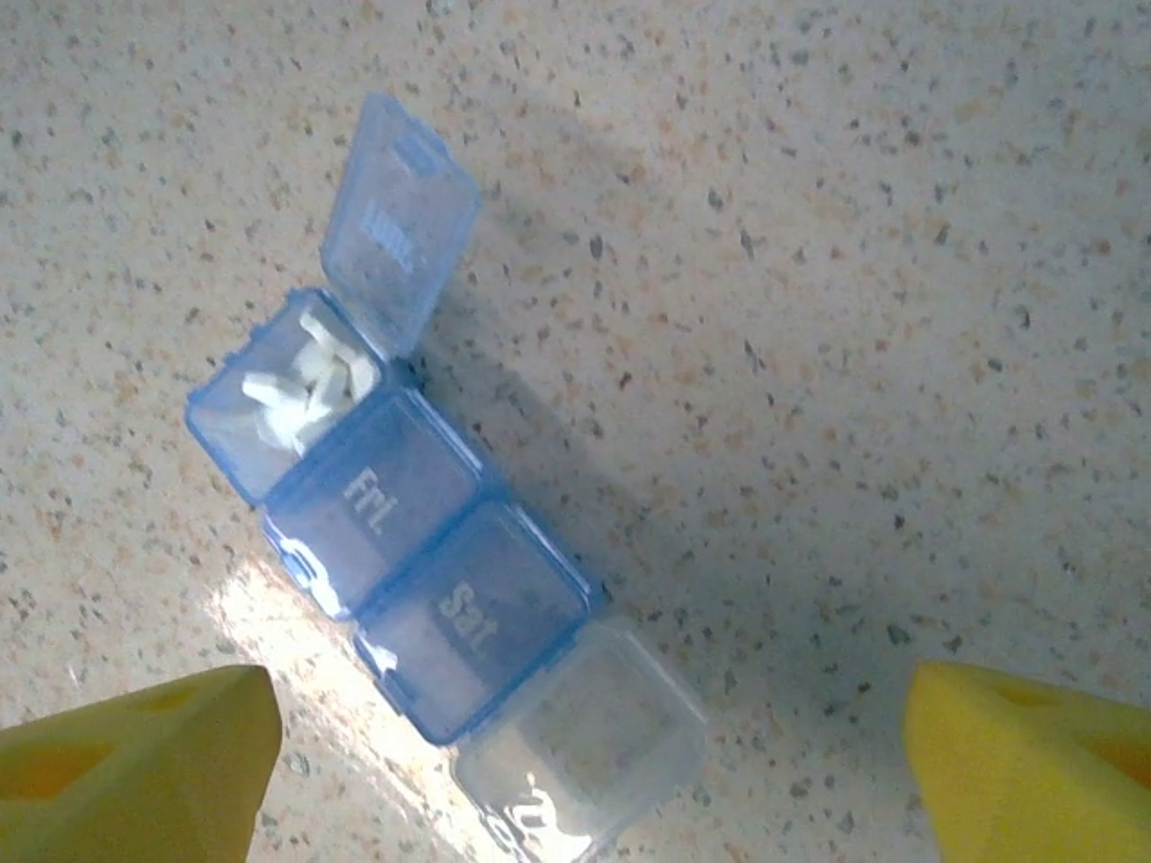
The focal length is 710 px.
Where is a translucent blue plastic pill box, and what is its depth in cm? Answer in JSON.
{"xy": [392, 520], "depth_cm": 13.4}
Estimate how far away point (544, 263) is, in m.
0.152
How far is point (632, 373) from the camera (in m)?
0.146
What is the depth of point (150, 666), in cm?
15.7
